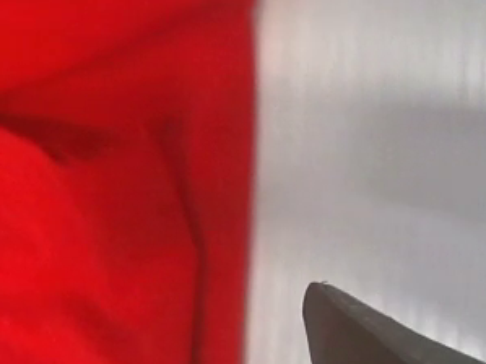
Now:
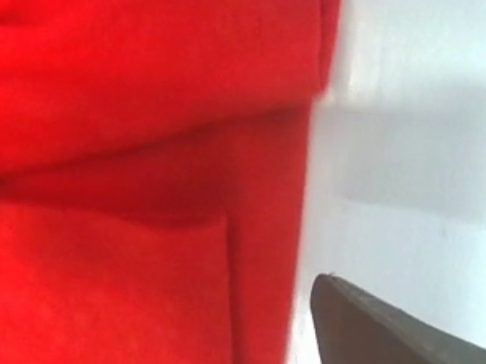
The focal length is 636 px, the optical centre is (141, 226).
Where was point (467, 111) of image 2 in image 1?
out of view
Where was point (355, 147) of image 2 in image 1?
out of view
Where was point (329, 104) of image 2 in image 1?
out of view
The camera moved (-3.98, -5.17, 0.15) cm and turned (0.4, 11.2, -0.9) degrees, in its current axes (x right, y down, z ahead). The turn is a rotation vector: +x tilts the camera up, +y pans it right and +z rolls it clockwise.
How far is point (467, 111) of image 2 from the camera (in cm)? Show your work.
In image 1: out of view, so can't triangulate
Estimated depth ≈ 15.7 cm
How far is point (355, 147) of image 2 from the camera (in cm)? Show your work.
In image 1: out of view, so can't triangulate
Estimated depth ≈ 16.9 cm
